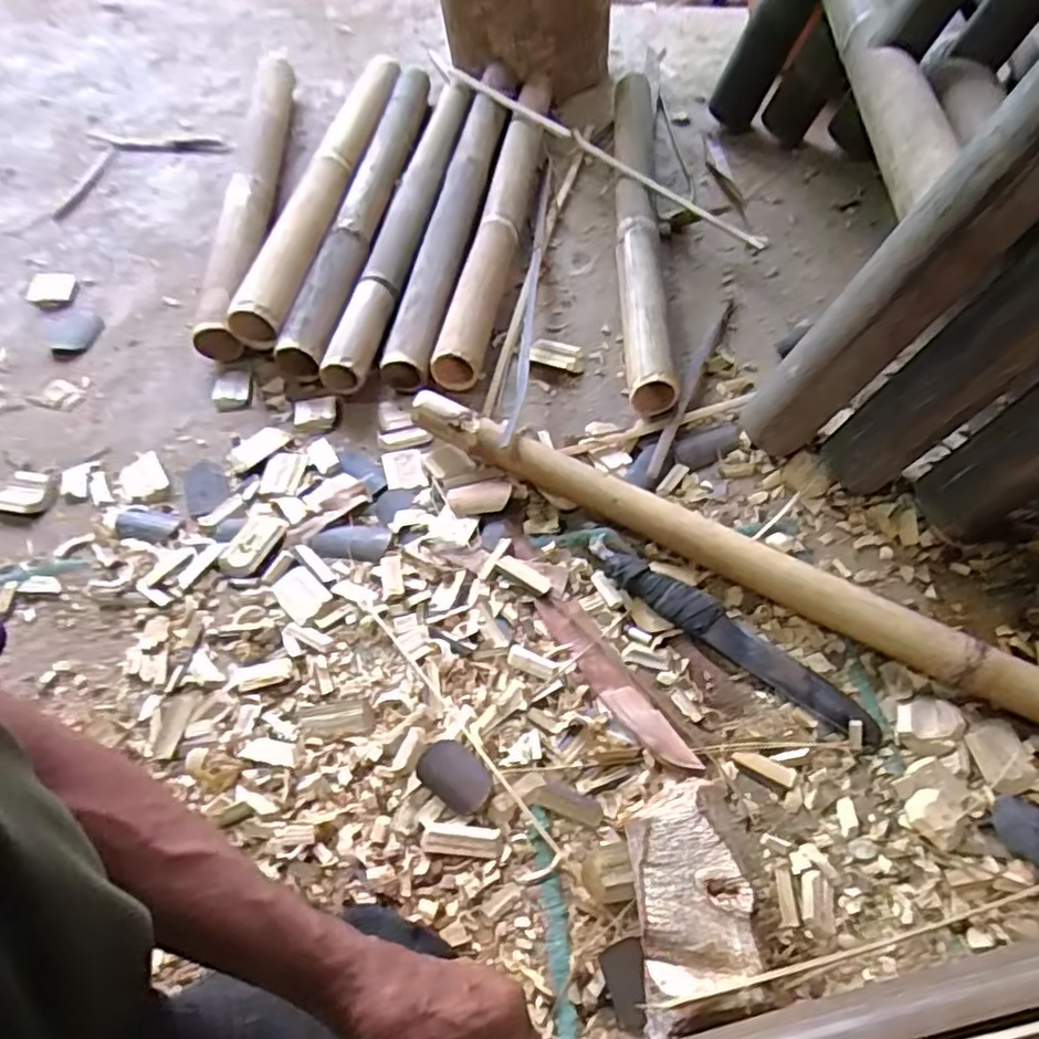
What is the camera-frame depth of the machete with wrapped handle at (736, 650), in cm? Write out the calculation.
Edges: (588, 541), (881, 740)
Actual span across the line of sight ≈ 29.4 cm
Span in the image = √((881 - 588)² + (740 - 541)²) = 354 px
Focal length ≈ 700 px
Distance = focal length × actual span / span in the image = 700 × 29.4 / 354 = 58.1 cm
